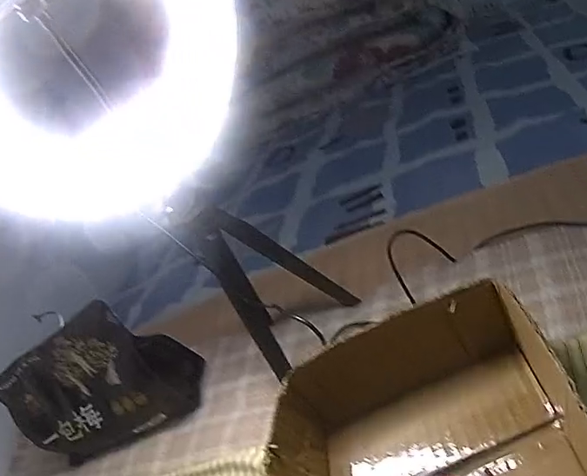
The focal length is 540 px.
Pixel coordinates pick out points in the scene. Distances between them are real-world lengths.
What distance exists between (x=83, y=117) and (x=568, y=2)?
47.10 inches

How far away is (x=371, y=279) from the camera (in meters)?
0.52

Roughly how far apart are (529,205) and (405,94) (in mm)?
584

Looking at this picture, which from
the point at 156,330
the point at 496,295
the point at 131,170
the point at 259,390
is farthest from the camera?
the point at 156,330

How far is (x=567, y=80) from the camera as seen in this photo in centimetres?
73.0

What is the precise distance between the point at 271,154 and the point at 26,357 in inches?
27.56

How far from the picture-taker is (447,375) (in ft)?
1.16

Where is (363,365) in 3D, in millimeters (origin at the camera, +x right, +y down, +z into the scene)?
(47, 87, 357)

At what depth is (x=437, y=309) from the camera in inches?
13.33

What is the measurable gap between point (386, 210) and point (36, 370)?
0.44m

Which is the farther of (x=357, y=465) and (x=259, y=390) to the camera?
(x=259, y=390)

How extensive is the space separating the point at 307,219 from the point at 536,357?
49.0 cm

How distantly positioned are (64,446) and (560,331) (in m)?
0.54

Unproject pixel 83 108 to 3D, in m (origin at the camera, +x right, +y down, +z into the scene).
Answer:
(-0.167, -0.106, 0.390)

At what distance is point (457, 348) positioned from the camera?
0.35m

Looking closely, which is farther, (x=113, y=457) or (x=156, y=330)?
(x=156, y=330)

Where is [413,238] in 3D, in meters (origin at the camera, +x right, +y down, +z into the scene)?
(0.121, 0.000, 0.535)

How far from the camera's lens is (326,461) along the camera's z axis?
1.142ft

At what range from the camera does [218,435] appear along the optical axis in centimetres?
46.1

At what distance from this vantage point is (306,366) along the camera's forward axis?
0.36 metres

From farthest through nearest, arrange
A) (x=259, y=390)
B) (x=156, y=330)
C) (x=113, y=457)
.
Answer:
(x=156, y=330)
(x=113, y=457)
(x=259, y=390)

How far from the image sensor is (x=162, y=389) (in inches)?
19.68

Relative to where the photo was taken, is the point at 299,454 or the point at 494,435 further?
the point at 299,454
